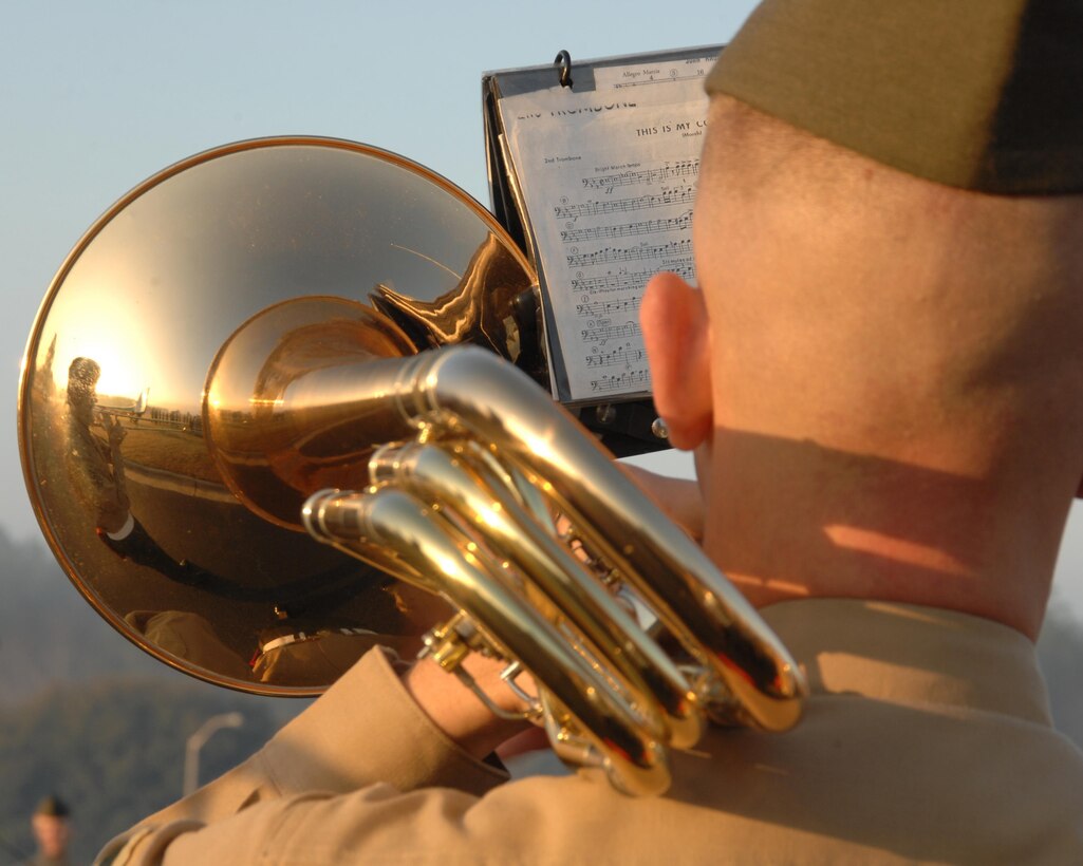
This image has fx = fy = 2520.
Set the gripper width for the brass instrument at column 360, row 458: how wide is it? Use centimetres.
~20.3 centimeters
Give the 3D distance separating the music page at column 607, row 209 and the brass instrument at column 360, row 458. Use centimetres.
~17.6 centimeters
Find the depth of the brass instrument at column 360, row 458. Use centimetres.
~89.5 centimeters
